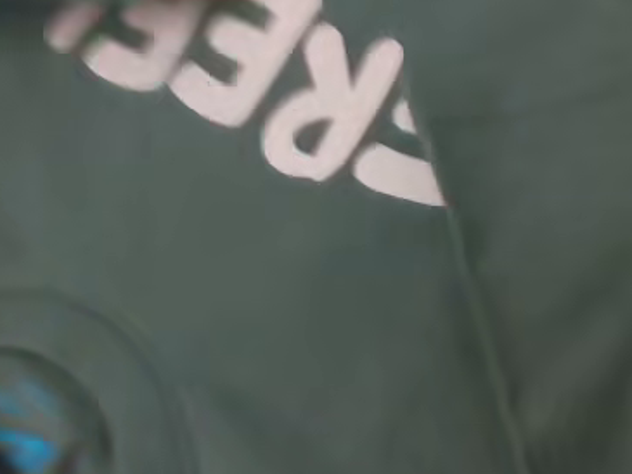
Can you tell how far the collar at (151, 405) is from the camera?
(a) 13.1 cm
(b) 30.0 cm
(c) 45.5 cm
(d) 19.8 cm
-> (b) 30.0 cm
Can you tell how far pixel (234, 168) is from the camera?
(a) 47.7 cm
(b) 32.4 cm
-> (b) 32.4 cm
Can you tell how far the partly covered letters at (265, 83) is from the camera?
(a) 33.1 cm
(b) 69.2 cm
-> (a) 33.1 cm
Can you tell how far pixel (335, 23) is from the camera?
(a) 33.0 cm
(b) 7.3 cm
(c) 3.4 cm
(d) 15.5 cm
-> (a) 33.0 cm
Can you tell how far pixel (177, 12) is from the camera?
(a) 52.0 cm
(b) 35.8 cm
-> (b) 35.8 cm
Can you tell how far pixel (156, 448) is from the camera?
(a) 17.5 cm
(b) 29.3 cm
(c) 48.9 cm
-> (b) 29.3 cm
